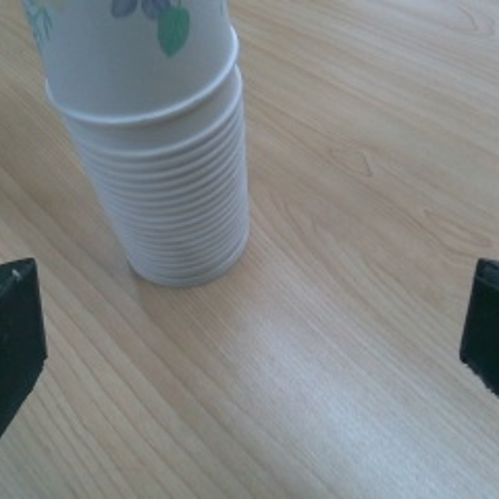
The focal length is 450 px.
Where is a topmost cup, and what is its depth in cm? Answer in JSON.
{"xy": [136, 55], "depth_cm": 13.4}
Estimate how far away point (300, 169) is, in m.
0.278
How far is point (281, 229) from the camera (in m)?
0.255
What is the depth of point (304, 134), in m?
0.294
